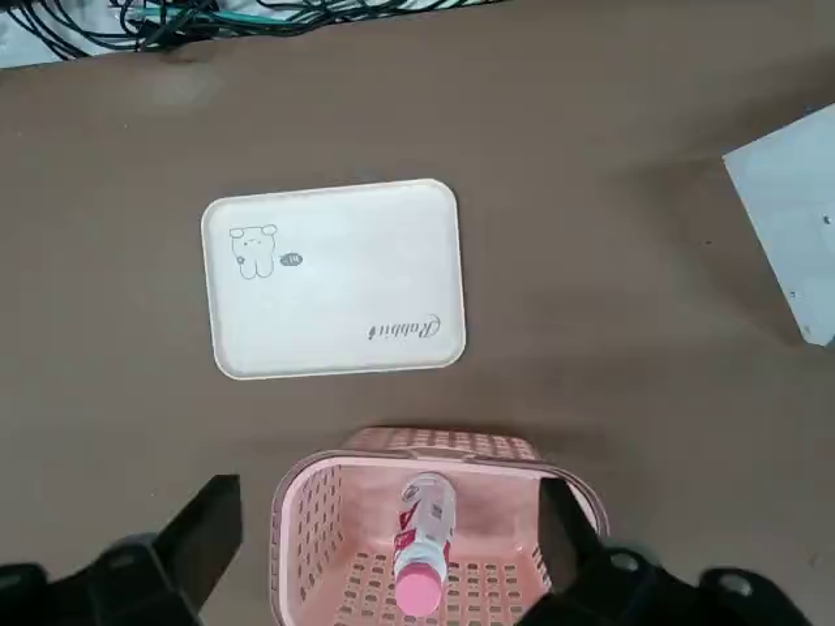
> Shift the hand to face the cap: how much over and up or down?
Slide 4 millimeters right and 204 millimeters down.
> How far left or right should I steer the arm to line up with the bottle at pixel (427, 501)?
Approximately 10 millimeters right.
